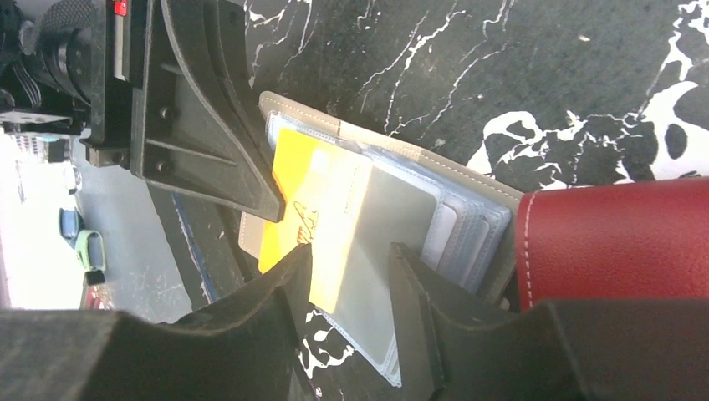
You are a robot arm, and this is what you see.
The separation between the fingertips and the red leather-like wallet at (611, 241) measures 3.5 in.
